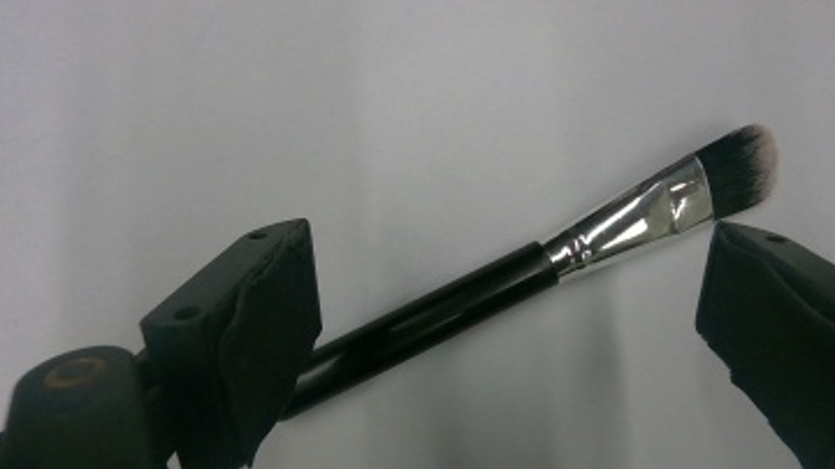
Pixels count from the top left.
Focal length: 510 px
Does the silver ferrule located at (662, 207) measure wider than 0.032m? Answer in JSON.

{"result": false}

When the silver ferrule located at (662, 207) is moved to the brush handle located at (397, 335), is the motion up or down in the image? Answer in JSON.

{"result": "down"}

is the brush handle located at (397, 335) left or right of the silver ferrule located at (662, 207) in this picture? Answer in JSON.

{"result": "left"}

